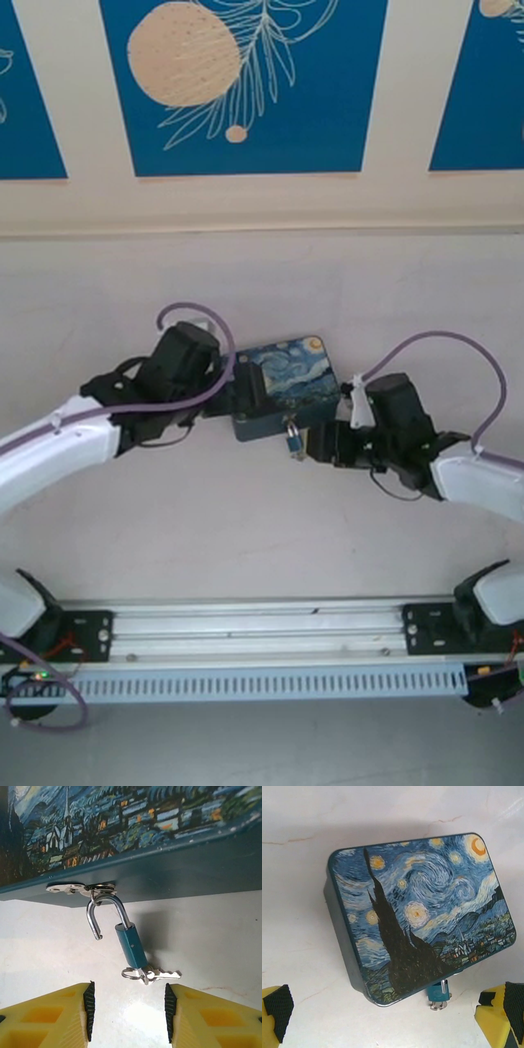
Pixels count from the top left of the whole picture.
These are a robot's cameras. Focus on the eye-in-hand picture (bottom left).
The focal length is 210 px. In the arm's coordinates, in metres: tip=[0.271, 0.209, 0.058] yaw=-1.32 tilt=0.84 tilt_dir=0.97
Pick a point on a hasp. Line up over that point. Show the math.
Hasp: pixel (80, 888)
Where the gripper would land: (174, 980)
Offset right in the picture ~ -0.017 m
Offset up in the picture ~ 0.047 m
Picture right, in the arm's axes = (cos(yaw), sin(yaw)) = (cos(-1.32), sin(-1.32)) = (0.248, -0.969)
Picture up, in the arm's axes = (-sin(yaw), cos(yaw)) = (0.969, 0.248)
Move = offset right * picture right + offset up * picture up = -0.017 * (0.248, -0.969) + 0.047 * (0.969, 0.248) = (0.041, 0.028) m
Goal = tip + move = (0.271, 0.209) + (0.041, 0.028) = (0.312, 0.237) m
Length of the move = sqrt(0.041**2 + 0.028**2) = 0.050 m
Lined up before moving (within 0.02 m)? 0.050 >= 0.02, so no
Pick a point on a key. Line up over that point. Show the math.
Key: pixel (160, 975)
Where the gripper would land: (174, 980)
Offset right in the picture ~ -0.009 m
Offset up in the picture ~ 0.002 m
Picture right, in the arm's axes = (cos(yaw), sin(yaw)) = (cos(-1.32), sin(-1.32)) = (0.248, -0.969)
Picture up, in the arm's axes = (-sin(yaw), cos(yaw)) = (0.969, 0.248)
Move = offset right * picture right + offset up * picture up = -0.009 * (0.248, -0.969) + 0.002 * (0.969, 0.248) = (0.000, 0.009) m
Goal = tip + move = (0.271, 0.209) + (0.000, 0.009) = (0.271, 0.218) m
Length of the move = sqrt(0.000**2 + 0.009**2) = 0.009 m
Lined up before moving (within 0.02 m)? 0.009 < 0.02, so yes
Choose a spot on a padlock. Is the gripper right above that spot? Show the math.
Padlock: pixel (131, 943)
Where the gripper would land: (174, 980)
Offset right in the picture ~ -0.012 m
Offset up in the picture ~ 0.022 m
Picture right, in the arm's axes = (cos(yaw), sin(yaw)) = (cos(-1.32), sin(-1.32)) = (0.248, -0.969)
Picture up, in the arm's axes = (-sin(yaw), cos(yaw)) = (0.969, 0.248)
Move = offset right * picture right + offset up * picture up = -0.012 * (0.248, -0.969) + 0.022 * (0.969, 0.248) = (0.018, 0.017) m
Goal = tip + move = (0.271, 0.209) + (0.018, 0.017) = (0.289, 0.226) m
Length of the move = sqrt(0.018**2 + 0.017**2) = 0.025 m
Lined up (within 0.02 m)? 0.025 >= 0.02, so no
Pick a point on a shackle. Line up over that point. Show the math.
Shackle: pixel (106, 908)
Where the gripper would land: (174, 980)
Offset right in the picture ~ -0.056 m
Offset up in the picture ~ 0.050 m
Picture right, in the arm's axes = (cos(yaw), sin(yaw)) = (cos(-1.32), sin(-1.32)) = (0.248, -0.969)
Picture up, in the arm's axes = (-sin(yaw), cos(yaw)) = (0.969, 0.248)
Move = offset right * picture right + offset up * picture up = -0.056 * (0.248, -0.969) + 0.050 * (0.969, 0.248) = (0.035, 0.067) m
Goal = tip + move = (0.271, 0.209) + (0.035, 0.067) = (0.306, 0.276) m
Length of the move = sqrt(0.035**2 + 0.067**2) = 0.076 m
Lined up before moving (within 0.02 m)? 0.076 >= 0.02, so no
